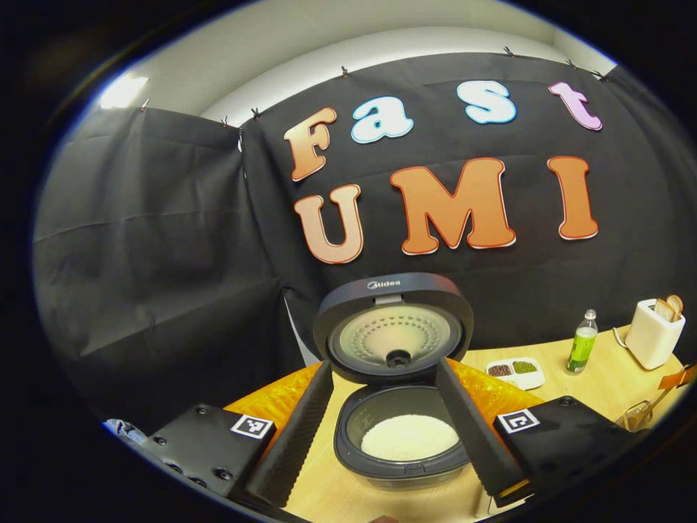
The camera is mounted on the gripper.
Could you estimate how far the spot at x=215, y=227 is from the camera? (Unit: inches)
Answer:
Its depth is about 33.5 inches.
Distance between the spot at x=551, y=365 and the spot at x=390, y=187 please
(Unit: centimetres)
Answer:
About 80.8 centimetres, straight-line.
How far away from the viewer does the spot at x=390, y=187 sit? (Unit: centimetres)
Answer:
I'd estimate 71.3 centimetres.
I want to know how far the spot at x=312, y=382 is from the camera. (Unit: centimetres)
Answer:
About 11.3 centimetres.
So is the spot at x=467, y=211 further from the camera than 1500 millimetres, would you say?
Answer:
No.
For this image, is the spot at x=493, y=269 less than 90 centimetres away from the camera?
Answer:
Yes.
